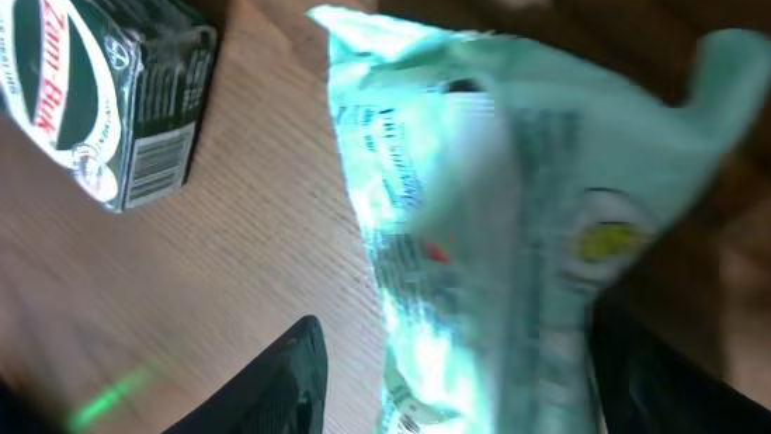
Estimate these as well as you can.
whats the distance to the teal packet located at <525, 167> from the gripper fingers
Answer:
4.4 cm
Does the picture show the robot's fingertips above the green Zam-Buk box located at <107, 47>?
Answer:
no
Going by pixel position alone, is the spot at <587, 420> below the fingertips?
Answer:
yes
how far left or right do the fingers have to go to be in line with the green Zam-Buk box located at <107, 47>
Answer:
8.2 cm to the left
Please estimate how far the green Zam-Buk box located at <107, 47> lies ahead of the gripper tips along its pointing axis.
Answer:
4.0 cm
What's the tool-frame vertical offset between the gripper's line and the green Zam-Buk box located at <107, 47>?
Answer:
5.5 cm up
